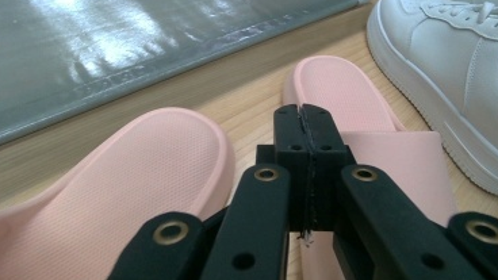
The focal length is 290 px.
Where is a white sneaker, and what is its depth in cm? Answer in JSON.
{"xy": [472, 57], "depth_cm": 24.2}
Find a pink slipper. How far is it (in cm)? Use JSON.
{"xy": [157, 171], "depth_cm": 19.0}
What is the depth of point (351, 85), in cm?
26.4
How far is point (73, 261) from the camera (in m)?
0.16
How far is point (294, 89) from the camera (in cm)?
25.3
